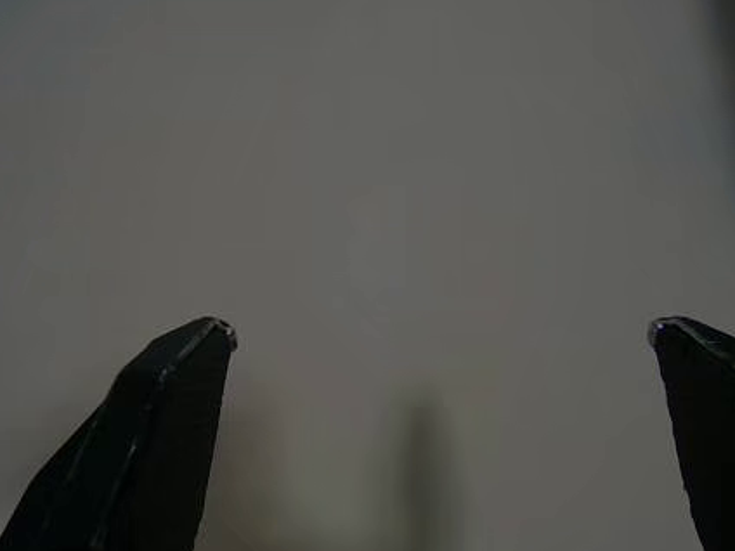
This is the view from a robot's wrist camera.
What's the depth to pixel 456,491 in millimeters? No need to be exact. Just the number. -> 190
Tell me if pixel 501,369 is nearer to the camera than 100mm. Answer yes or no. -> No
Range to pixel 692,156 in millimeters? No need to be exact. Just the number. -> 246
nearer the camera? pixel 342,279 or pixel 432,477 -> pixel 432,477
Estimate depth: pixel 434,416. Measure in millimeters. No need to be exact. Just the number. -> 201
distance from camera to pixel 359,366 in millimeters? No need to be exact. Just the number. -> 210
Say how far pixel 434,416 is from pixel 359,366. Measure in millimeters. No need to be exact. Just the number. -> 26
